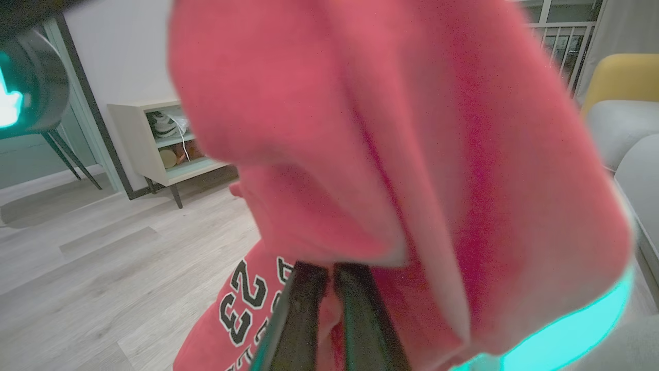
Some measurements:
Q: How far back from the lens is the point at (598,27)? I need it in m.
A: 2.359 m
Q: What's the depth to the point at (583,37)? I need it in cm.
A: 253.8 cm
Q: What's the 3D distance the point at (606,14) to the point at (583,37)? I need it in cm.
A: 26.7 cm
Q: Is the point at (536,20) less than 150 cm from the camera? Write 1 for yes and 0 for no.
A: 0
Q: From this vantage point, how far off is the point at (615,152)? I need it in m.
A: 1.144 m
